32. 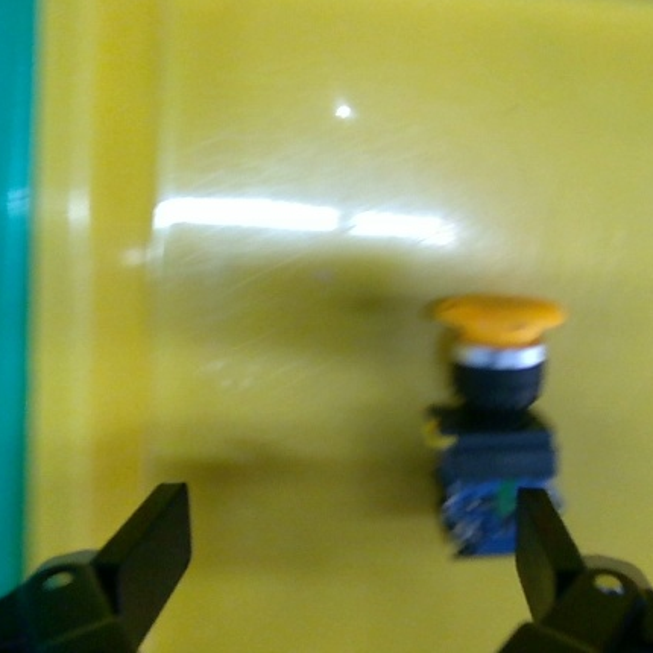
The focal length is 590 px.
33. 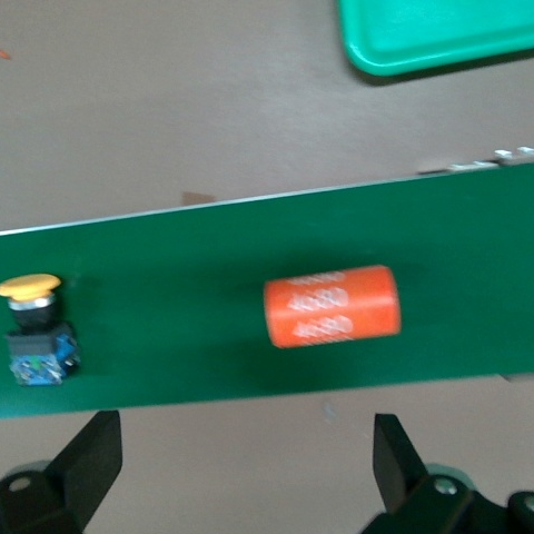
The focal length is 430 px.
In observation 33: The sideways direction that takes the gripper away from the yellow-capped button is right.
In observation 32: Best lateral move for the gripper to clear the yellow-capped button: left.
